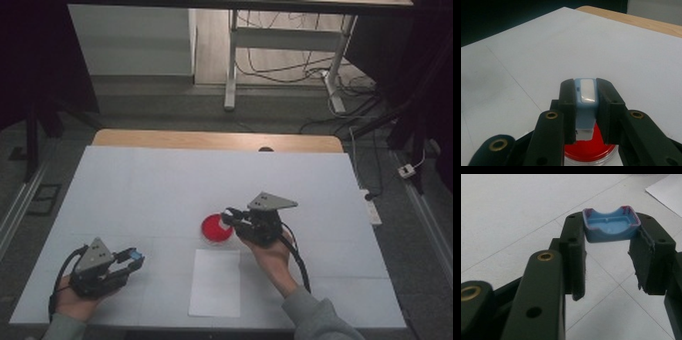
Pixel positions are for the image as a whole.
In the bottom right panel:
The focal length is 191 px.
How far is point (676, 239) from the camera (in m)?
0.184
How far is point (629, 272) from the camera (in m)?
0.162
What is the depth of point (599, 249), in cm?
17.4
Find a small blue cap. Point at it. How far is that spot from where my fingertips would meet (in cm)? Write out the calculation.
Where the fingertips would meet: at (603, 238), depth: about 10.8 cm
Small blue cap: at (611, 223), depth: about 11.1 cm
Ahead = object depth - fingertip depth = 11.1 - 10.8 = 0.3 cm
Right of the fingertips: about 0.5 cm
Down from the fingertips: about -0.9 cm
Straight-line distance = sqrt(ahead^2 + right^2 + down^2) = sqrt(0.3^2 + 0.5^2 + (-0.9)^2) = 1.1 cm
